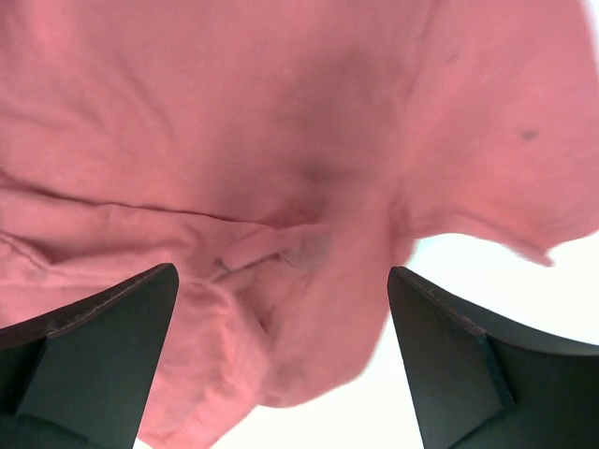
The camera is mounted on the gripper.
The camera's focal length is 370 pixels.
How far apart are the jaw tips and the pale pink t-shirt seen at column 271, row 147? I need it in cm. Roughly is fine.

9

